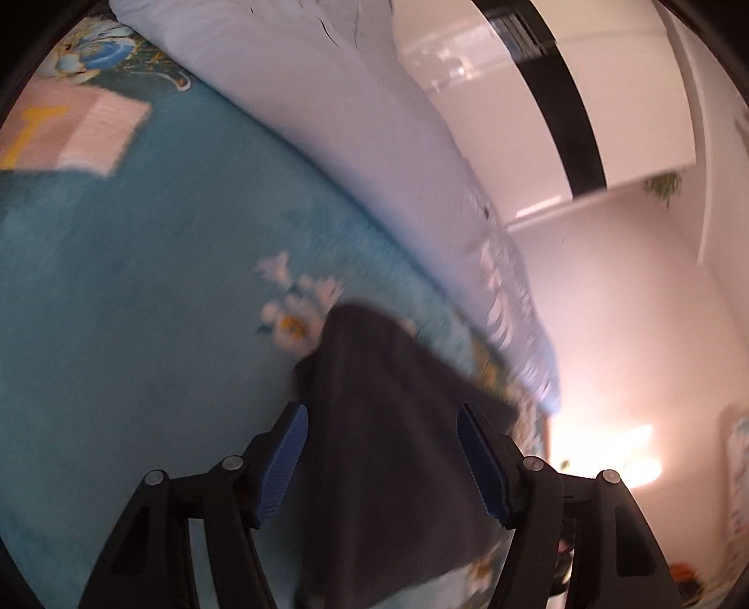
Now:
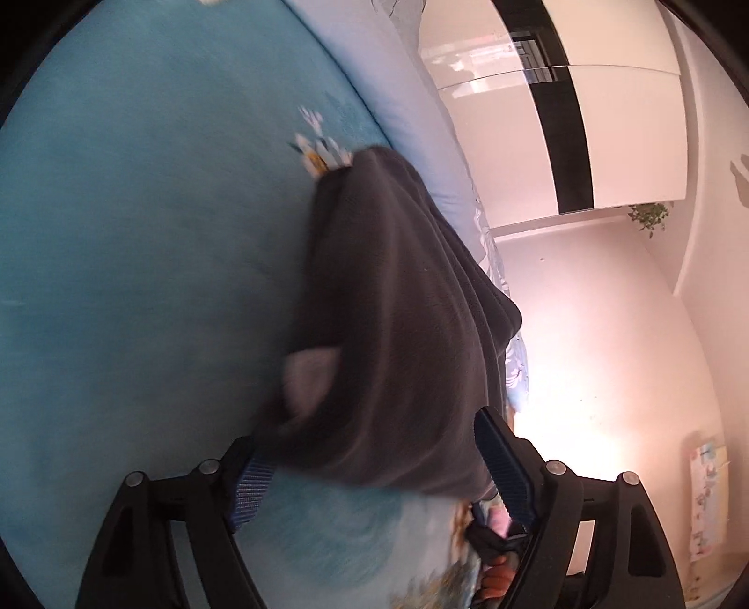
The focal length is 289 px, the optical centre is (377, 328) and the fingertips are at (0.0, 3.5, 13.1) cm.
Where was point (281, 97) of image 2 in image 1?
[229, 268]
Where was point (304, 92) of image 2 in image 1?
[257, 234]
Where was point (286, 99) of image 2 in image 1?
[236, 267]
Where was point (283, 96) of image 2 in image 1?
[231, 264]
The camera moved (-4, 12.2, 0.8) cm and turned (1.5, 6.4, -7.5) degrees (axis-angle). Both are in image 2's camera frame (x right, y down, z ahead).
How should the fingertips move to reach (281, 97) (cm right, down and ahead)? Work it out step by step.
In image 1: (229, 268)
Lens distortion: too large to triangulate
Estimated depth ≈ 15.3 cm
Right of the camera ≈ -7.1 cm
Down from the camera ≈ -17.1 cm
From the fingertips = (right, down, depth) - fingertips = (-7.1, -17.1, 15.3) - (0.0, 3.5, 13.1) = (-7.1, -20.6, 2.2) cm
Between the fingers? no
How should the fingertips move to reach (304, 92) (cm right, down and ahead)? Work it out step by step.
In image 1: (257, 234)
Lens distortion: too large to triangulate
Estimated depth ≈ 17.9 cm
Right of the camera ≈ -6.3 cm
Down from the camera ≈ -20.3 cm
From the fingertips = (right, down, depth) - fingertips = (-6.3, -20.3, 17.9) - (0.0, 3.5, 13.1) = (-6.3, -23.8, 4.8) cm
Between the fingers? no
